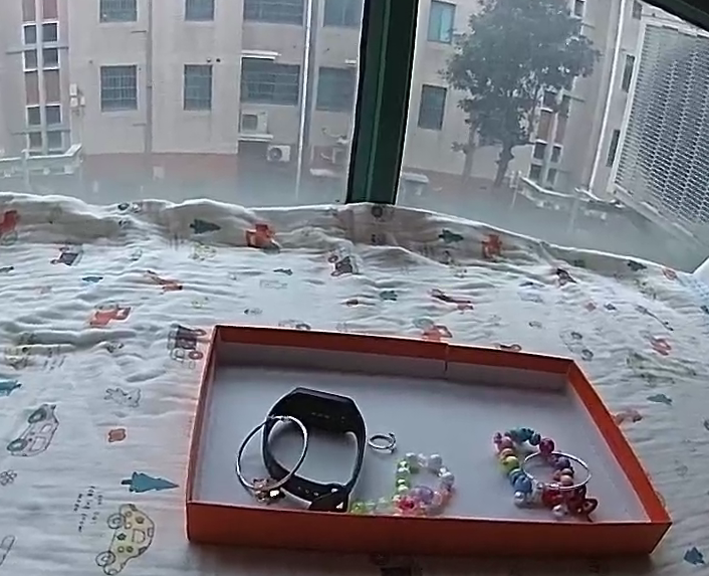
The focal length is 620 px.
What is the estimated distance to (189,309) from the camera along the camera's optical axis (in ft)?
1.73

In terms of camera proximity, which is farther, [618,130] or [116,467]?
[618,130]

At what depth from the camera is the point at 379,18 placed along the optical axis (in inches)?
24.84

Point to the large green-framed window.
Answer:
(111, 70)

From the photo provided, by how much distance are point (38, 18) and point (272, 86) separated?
268mm

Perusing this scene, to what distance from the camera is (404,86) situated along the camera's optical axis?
0.66 m

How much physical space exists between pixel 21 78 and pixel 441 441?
570 millimetres

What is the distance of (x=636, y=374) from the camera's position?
1.863 ft

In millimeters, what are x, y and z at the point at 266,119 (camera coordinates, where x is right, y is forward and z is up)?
(-90, 677, 192)

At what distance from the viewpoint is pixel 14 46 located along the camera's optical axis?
0.57 m

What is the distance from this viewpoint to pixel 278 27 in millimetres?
637

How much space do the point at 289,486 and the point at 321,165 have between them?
1.481 ft

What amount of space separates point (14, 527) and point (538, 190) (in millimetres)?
703

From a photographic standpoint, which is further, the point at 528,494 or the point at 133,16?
the point at 133,16

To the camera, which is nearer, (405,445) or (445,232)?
(405,445)

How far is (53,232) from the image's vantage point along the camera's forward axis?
0.61 meters

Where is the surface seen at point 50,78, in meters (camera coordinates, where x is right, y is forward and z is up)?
(-0.314, 0.601, 0.249)

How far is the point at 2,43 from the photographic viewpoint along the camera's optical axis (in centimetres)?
56.9
